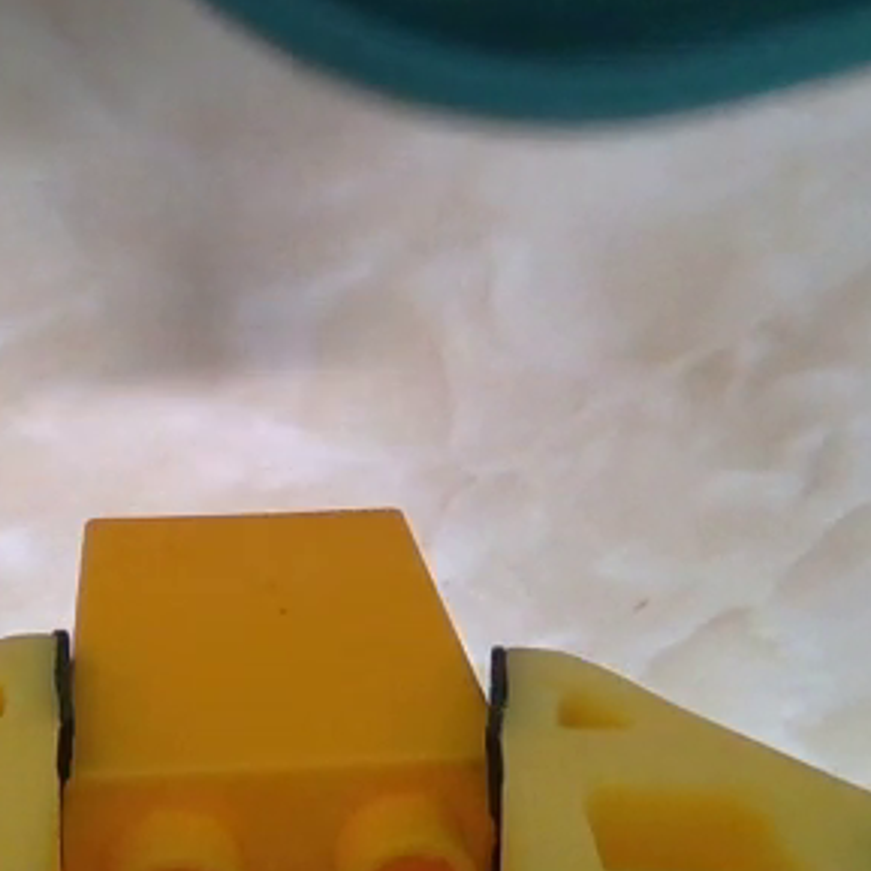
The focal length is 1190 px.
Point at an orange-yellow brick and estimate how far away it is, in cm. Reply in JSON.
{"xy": [275, 797], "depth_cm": 7.3}
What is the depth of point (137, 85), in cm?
16.3
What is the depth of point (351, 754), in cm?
7.4
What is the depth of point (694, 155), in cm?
17.0
